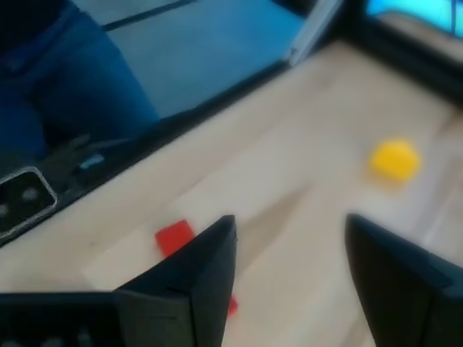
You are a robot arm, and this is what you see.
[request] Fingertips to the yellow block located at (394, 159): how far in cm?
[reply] 22.3 cm
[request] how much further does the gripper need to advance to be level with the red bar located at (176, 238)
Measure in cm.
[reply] 10.5 cm
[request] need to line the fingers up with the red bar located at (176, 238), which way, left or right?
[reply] left
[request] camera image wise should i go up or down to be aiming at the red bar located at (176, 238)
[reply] down
